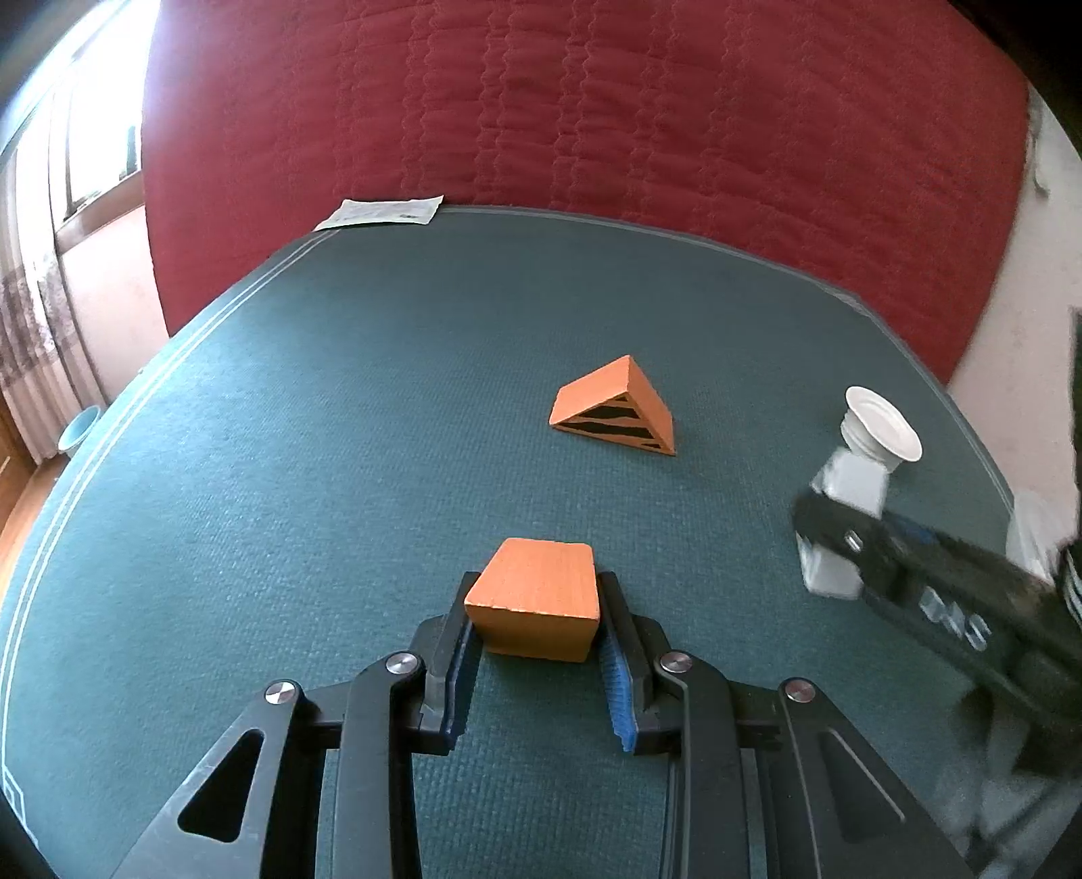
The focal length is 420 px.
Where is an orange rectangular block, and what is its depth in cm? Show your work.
Position in the image: (535, 606)
Endpoints: (469, 592), (599, 604)
Size in the image = √((599 - 469)² + (604 - 592)²) = 131 px
Physical size ≈ 3.1 cm
Distance from the camera = focal length · physical size / size in the image = 420 · 3.1 / 131 = 9.9 cm
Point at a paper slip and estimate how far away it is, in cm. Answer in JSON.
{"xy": [418, 209], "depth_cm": 44.6}
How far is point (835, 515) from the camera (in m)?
0.11
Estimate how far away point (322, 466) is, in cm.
15.5
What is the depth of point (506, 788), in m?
0.09
